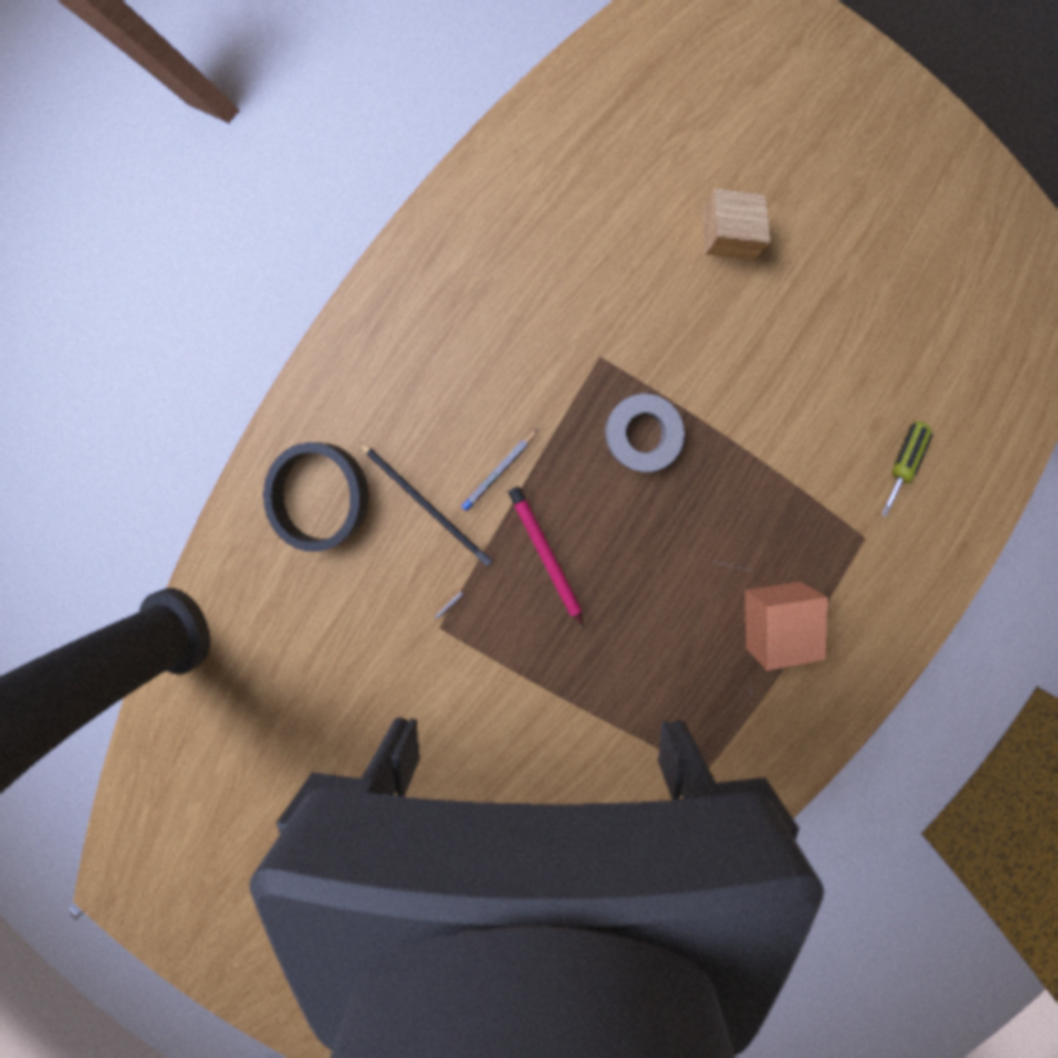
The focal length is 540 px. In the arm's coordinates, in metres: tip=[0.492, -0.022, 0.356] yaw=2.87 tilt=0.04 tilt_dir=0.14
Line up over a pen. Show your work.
Pen: at (545, 552)
Going straight down, the gripper lands at: (553, 561)
Gap right in the picture ≈ -0.006 m
Gap up in the picture ≈ 0.008 m
Picture right, in the arm's axes = (cos(yaw), sin(yaw)) = (cos(2.87), sin(2.87)) = (-0.963, 0.268)
Picture up, in the arm's axes = (-sin(yaw), cos(yaw)) = (-0.268, -0.963)
Move = gap right × picture right + gap up × picture up = -0.006 × (-0.963, 0.268) + 0.008 × (-0.268, -0.963) = (0.004, -0.009) m
New position = tip + move = (0.492, -0.022) + (0.004, -0.009) = (0.496, -0.031) m
Distance to move = √(0.004² + (-0.009)²) = 0.010 m
Lined up to begin with (within 0.02 m)? 0.010 < 0.02, so yes
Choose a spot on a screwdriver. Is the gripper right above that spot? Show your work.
Screwdriver: at (909, 458)
Going straight down, the gripper lands at: (553, 561)
Gap right in the picture ≈ 0.316 m
Gap up in the picture ≈ 0.095 m
Picture right, in the arm's axes = (cos(yaw), sin(yaw)) = (cos(2.87), sin(2.87)) = (-0.963, 0.268)
Picture up, in the arm's axes = (-sin(yaw), cos(yaw)) = (-0.268, -0.963)
Move = gap right × picture right + gap up × picture up = 0.316 × (-0.963, 0.268) + 0.095 × (-0.268, -0.963) = (-0.330, -0.007) m
New position = tip + move = (0.492, -0.022) + (-0.330, -0.007) = (0.162, -0.029) m
Distance to move = √((-0.330)² + (-0.007)²) = 0.330 m
Lined up (within 0.02 m)? 0.330 ≥ 0.02, so no
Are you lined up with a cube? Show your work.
Cube: at (786, 624)
Going straight down, the gripper lands at: (553, 561)
Gap right in the picture ≈ 0.184 m
Gap up in the picture ≈ -0.040 m
Picture right, in the arm's axes = (cos(yaw), sin(yaw)) = (cos(2.87), sin(2.87)) = (-0.963, 0.268)
Picture up, in the arm's axes = (-sin(yaw), cos(yaw)) = (-0.268, -0.963)
Move = gap right × picture right + gap up × picture up = 0.184 × (-0.963, 0.268) + (-0.040) × (-0.268, -0.963) = (-0.166, 0.088) m
New position = tip + move = (0.492, -0.022) + (-0.166, 0.088) = (0.326, 0.066) m
Distance to move = √((-0.166)² + 0.088²) = 0.188 m
Lined up (within 0.02 m)? 0.188 ≥ 0.02, so no
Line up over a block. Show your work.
Block: at (735, 223)
Going straight down, the gripper lands at: (553, 561)
Gap right in the picture ≈ 0.142 m
Gap up in the picture ≈ 0.273 m
Picture right, in the arm's axes = (cos(yaw), sin(yaw)) = (cos(2.87), sin(2.87)) = (-0.963, 0.268)
Picture up, in the arm's axes = (-sin(yaw), cos(yaw)) = (-0.268, -0.963)
Move = gap right × picture right + gap up × picture up = 0.142 × (-0.963, 0.268) + 0.273 × (-0.268, -0.963) = (-0.210, -0.225) m
New position = tip + move = (0.492, -0.022) + (-0.210, -0.225) = (0.282, -0.247) m
Distance to move = √((-0.210)² + (-0.225)²) = 0.308 m
Lined up to begin with (within 0.02 m)? 0.308 ≥ 0.02, so no
